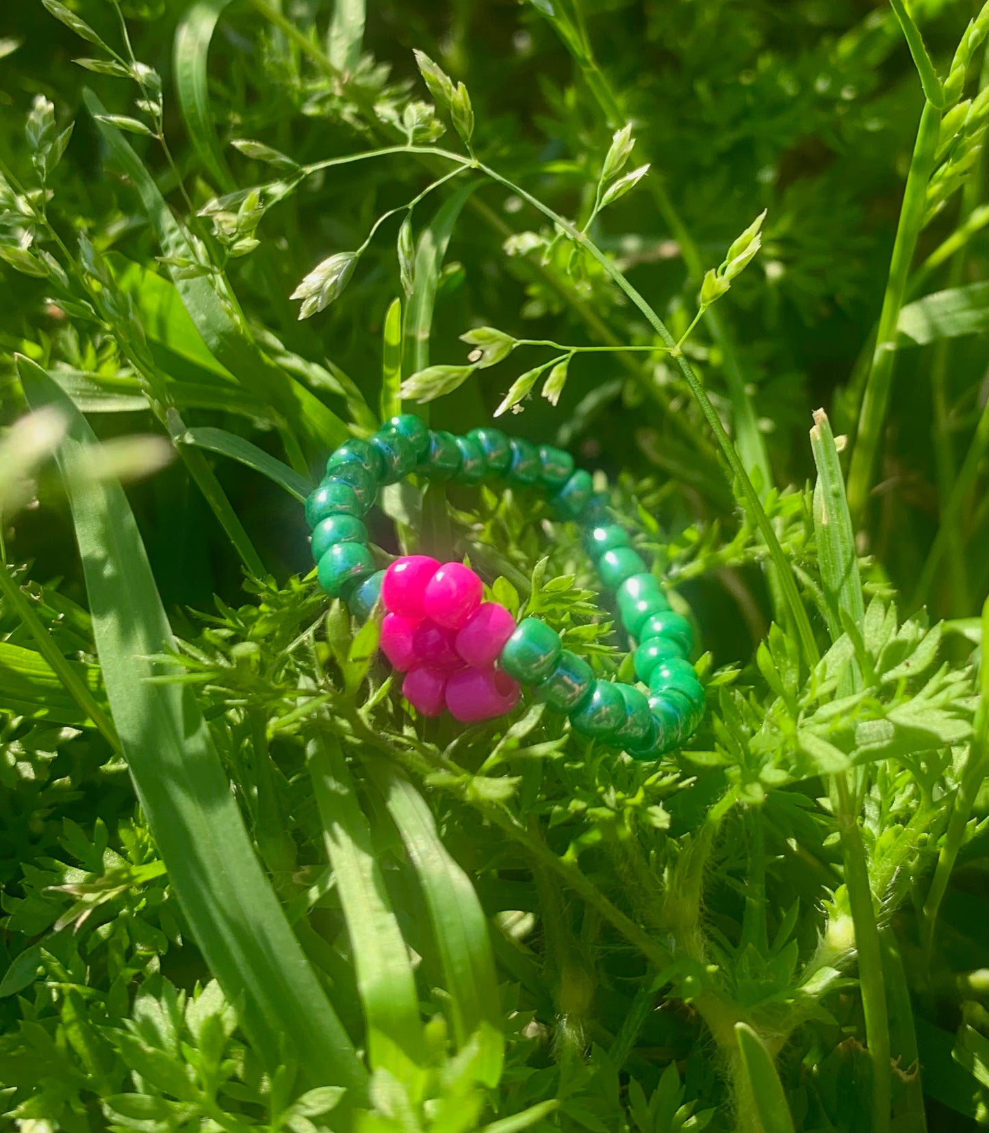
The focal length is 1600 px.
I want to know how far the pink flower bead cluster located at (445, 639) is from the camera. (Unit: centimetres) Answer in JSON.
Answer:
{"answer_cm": 7.7}
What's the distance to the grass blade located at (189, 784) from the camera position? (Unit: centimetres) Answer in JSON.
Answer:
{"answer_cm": 7.1}
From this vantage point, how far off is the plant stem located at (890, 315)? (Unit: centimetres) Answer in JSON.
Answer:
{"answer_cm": 8.2}
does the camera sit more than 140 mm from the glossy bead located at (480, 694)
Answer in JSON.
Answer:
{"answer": false}
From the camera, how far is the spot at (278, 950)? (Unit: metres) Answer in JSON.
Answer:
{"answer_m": 0.068}
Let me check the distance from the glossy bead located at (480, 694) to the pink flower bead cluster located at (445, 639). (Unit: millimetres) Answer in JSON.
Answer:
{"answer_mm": 4}
